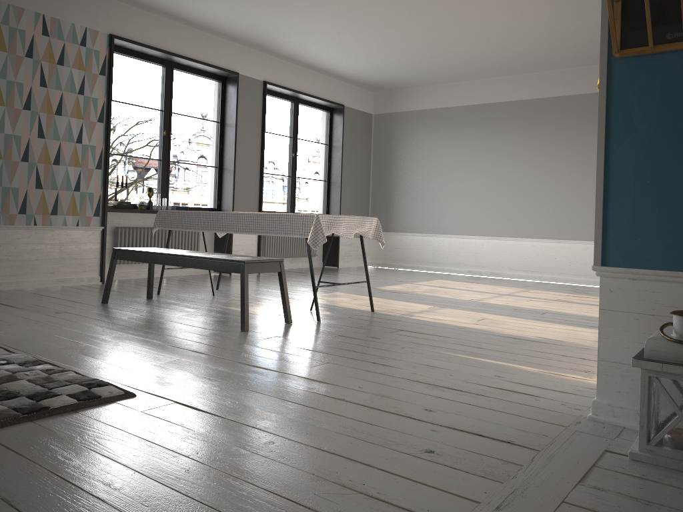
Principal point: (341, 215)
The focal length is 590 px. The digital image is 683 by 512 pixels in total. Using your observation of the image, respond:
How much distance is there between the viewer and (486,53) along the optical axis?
769 centimetres

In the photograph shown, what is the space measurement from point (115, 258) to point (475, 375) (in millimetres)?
3162

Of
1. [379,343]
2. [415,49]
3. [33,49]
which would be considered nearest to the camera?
[379,343]

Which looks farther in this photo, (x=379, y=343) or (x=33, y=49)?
(x=33, y=49)

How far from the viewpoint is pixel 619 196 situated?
2268 mm

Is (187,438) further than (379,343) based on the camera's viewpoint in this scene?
No

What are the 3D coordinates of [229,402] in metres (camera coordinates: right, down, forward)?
(-0.44, 0.74, 2.33)

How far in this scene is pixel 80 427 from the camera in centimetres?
201

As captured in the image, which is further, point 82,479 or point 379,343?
point 379,343

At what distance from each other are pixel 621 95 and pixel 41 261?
17.4ft

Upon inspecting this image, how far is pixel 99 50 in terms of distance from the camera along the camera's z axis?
612cm

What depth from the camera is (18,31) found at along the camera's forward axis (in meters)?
5.47

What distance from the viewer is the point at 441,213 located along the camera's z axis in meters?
9.38

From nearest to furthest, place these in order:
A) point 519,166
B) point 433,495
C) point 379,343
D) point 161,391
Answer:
1. point 433,495
2. point 161,391
3. point 379,343
4. point 519,166

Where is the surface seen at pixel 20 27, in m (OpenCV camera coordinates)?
(-2.98, -1.75, 5.48)

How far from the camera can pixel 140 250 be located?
4.61 metres

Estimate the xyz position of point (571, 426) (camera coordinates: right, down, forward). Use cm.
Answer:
(85, 78, 219)

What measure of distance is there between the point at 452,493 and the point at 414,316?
314 centimetres

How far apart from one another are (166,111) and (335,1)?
244 cm

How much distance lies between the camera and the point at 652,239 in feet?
7.20

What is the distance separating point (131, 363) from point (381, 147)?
25.0 feet

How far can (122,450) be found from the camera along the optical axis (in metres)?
1.83

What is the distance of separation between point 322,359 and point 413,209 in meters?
6.72
